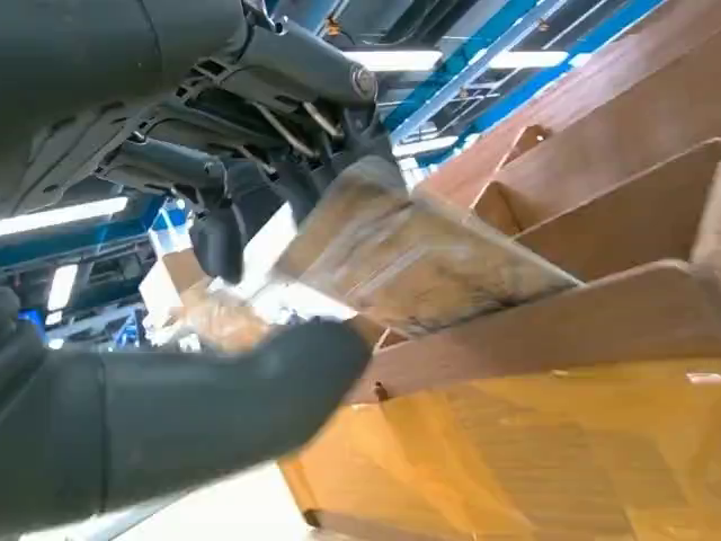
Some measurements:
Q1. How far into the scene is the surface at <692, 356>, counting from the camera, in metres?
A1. 0.083

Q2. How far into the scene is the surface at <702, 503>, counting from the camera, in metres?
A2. 0.088

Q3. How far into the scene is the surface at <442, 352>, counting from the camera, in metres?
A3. 0.128

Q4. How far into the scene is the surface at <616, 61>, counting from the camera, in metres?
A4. 0.205

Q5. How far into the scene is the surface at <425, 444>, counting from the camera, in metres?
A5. 0.145

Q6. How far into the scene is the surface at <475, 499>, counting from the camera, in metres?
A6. 0.135

